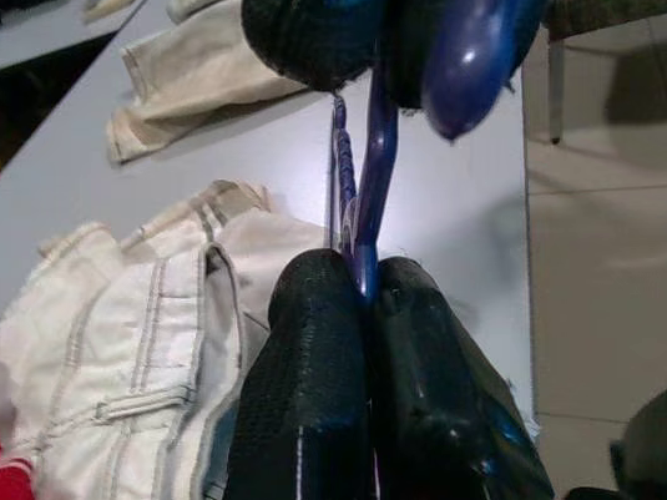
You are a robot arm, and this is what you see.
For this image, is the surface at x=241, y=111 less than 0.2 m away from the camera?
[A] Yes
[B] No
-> [B] No
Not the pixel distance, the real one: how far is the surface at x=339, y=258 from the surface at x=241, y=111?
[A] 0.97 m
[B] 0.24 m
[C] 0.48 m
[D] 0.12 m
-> [C] 0.48 m
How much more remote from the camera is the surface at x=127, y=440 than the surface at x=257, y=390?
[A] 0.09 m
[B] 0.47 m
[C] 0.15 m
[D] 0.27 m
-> [C] 0.15 m
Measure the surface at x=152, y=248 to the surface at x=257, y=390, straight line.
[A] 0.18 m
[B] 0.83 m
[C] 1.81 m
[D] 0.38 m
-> [D] 0.38 m
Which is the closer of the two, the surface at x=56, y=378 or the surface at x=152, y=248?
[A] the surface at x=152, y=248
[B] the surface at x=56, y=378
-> [B] the surface at x=56, y=378
